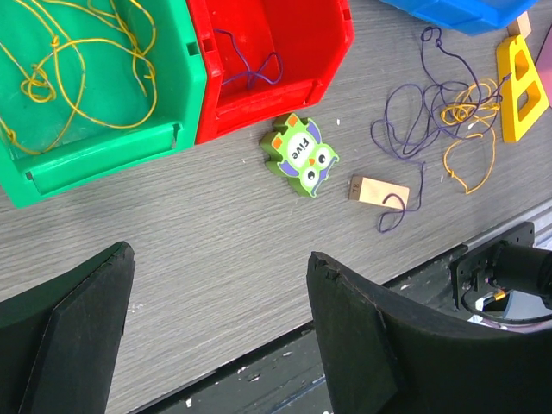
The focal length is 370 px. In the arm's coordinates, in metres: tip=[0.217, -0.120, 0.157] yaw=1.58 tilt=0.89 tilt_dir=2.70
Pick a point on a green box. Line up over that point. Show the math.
Green box: pixel (100, 150)
Spot straight below the gripper: (128, 215)
Offset right in the image ≈ -0.027 m
Offset up in the image ≈ 0.045 m
Image right, in the arm's axes = (cos(yaw), sin(yaw)) = (cos(1.58), sin(1.58)) = (-0.009, 1.000)
Image up, in the arm's axes = (-sin(yaw), cos(yaw)) = (-1.000, -0.009)
Move = offset right × image right + offset up × image up = -0.027 × (-0.009, 1.000) + 0.045 × (-1.000, -0.009) = (-0.045, -0.027) m
Target = tip + move = (0.217, -0.120) + (-0.045, -0.027) = (0.172, -0.147) m
Length of the move = √((-0.045)² + (-0.027)²) = 0.052 m
Lined up before moving (within 0.02 m)? 0.052 ≥ 0.02, so no
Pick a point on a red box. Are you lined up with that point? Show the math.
Red box: pixel (300, 29)
Spot straight below the gripper: (128, 215)
Offset right in the image ≈ 0.125 m
Offset up in the image ≈ 0.142 m
Image right, in the arm's axes = (cos(yaw), sin(yaw)) = (cos(1.58), sin(1.58)) = (-0.009, 1.000)
Image up, in the arm's axes = (-sin(yaw), cos(yaw)) = (-1.000, -0.009)
Move = offset right × image right + offset up × image up = 0.125 × (-0.009, 1.000) + 0.142 × (-1.000, -0.009) = (-0.143, 0.124) m
Target = tip + move = (0.217, -0.120) + (-0.143, 0.124) = (0.074, 0.004) m
Length of the move = √((-0.143)² + 0.124²) = 0.189 m
Lined up (within 0.02 m)? 0.189 ≥ 0.02, so no
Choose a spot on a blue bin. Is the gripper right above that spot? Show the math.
Blue bin: pixel (471, 16)
Spot straight below the gripper: (128, 215)
Offset right in the image ≈ 0.326 m
Offset up in the image ≈ 0.184 m
Image right, in the arm's axes = (cos(yaw), sin(yaw)) = (cos(1.58), sin(1.58)) = (-0.009, 1.000)
Image up, in the arm's axes = (-sin(yaw), cos(yaw)) = (-1.000, -0.009)
Move = offset right × image right + offset up × image up = 0.326 × (-0.009, 1.000) + 0.184 × (-1.000, -0.009) = (-0.187, 0.324) m
Target = tip + move = (0.217, -0.120) + (-0.187, 0.324) = (0.030, 0.204) m
Length of the move = √((-0.187)² + 0.324²) = 0.374 m
Lined up (within 0.02 m)? 0.374 ≥ 0.02, so no
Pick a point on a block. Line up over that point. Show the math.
Block: pixel (372, 190)
Spot straight below the gripper: (128, 215)
Offset right in the image ≈ 0.244 m
Offset up in the image ≈ 0.014 m
Image right, in the arm's axes = (cos(yaw), sin(yaw)) = (cos(1.58), sin(1.58)) = (-0.009, 1.000)
Image up, in the arm's axes = (-sin(yaw), cos(yaw)) = (-1.000, -0.009)
Move = offset right × image right + offset up × image up = 0.244 × (-0.009, 1.000) + 0.014 × (-1.000, -0.009) = (-0.016, 0.244) m
Target = tip + move = (0.217, -0.120) + (-0.016, 0.244) = (0.201, 0.124) m
Length of the move = √((-0.016)² + 0.244²) = 0.245 m
Lined up before moving (within 0.02 m)? 0.245 ≥ 0.02, so no
